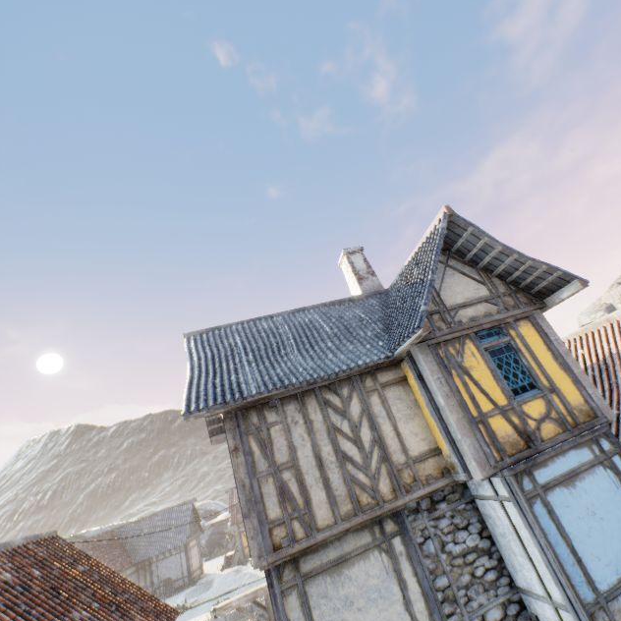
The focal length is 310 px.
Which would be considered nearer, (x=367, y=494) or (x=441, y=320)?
(x=367, y=494)

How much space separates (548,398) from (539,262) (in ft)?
11.0

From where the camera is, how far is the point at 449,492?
743cm

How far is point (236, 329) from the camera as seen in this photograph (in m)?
9.88

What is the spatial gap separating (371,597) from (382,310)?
7.14m

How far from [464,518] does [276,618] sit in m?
4.50

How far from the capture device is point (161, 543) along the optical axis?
26.7 m

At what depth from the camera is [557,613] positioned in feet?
19.1

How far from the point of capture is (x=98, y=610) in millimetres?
6868

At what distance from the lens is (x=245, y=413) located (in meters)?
7.02

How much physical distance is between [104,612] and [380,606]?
6089 mm

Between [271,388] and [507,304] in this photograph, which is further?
[507,304]

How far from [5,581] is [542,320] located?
1352 cm

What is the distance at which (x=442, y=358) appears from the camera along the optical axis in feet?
24.3

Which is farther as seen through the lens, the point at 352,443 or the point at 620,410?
the point at 620,410

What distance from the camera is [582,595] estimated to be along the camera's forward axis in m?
5.49

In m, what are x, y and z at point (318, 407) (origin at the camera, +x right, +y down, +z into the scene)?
(0.19, 2.29, 7.36)

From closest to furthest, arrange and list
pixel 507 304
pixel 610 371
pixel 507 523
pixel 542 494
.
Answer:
1. pixel 542 494
2. pixel 507 523
3. pixel 507 304
4. pixel 610 371

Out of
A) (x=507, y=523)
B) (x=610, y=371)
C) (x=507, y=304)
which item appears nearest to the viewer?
(x=507, y=523)

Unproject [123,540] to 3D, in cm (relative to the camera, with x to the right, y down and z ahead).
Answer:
(-1660, 2051, 2780)

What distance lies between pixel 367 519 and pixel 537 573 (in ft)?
11.1

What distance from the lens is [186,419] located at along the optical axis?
6.45 metres

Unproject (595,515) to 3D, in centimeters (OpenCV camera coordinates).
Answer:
(565, 408, 619)
